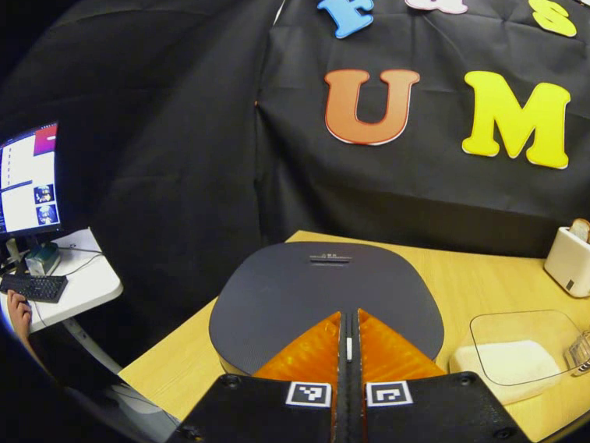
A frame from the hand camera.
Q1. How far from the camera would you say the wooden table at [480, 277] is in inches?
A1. Estimated at 19.1 inches.

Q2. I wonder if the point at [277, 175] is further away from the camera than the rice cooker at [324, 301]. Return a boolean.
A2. true

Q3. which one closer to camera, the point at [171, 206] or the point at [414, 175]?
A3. That would be the point at [414, 175].

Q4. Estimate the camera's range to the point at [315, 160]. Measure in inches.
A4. Depth: 29.5 inches.

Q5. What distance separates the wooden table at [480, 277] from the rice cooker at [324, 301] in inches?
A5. Looks like 21.1 inches.

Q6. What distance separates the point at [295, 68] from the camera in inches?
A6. 28.5 inches.

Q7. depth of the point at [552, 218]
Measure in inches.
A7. Maybe 16.3 inches.

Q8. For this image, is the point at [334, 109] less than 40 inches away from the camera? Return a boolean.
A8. true

